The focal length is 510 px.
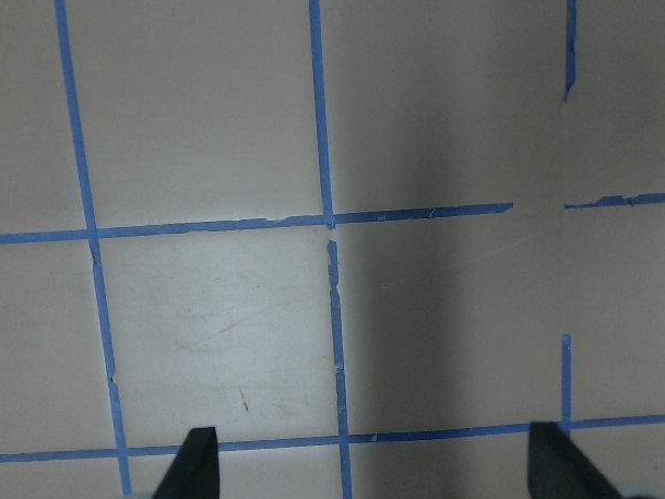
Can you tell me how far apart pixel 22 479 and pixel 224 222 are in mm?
366

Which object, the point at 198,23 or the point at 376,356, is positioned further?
the point at 376,356

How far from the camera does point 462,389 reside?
0.539 m

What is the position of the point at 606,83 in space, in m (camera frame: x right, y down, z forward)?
(0.267, -0.162, 0.494)

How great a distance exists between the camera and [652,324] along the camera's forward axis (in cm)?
53.1

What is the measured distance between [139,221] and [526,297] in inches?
15.89

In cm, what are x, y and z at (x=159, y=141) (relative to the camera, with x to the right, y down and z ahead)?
(-16.9, -10.6, 49.8)

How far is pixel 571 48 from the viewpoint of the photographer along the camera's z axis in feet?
1.605

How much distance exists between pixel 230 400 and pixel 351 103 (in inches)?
13.05

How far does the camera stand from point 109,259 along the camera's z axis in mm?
514

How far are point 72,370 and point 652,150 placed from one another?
63.5cm

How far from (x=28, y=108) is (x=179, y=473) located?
1.615 feet

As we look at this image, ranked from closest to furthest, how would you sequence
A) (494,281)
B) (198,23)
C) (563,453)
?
(563,453) → (198,23) → (494,281)

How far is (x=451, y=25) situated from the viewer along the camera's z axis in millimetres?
485

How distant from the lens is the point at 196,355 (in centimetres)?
53.1

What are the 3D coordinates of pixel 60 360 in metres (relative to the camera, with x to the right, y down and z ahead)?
(-0.286, 0.117, 0.530)

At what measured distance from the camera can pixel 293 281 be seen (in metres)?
0.520

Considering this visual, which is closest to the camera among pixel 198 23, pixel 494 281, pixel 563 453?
pixel 563 453

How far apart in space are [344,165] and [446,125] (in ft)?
0.351

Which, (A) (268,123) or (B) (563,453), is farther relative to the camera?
(A) (268,123)

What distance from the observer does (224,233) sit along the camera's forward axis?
0.512m

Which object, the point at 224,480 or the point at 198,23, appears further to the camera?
the point at 224,480

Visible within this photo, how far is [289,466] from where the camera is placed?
55.1 centimetres
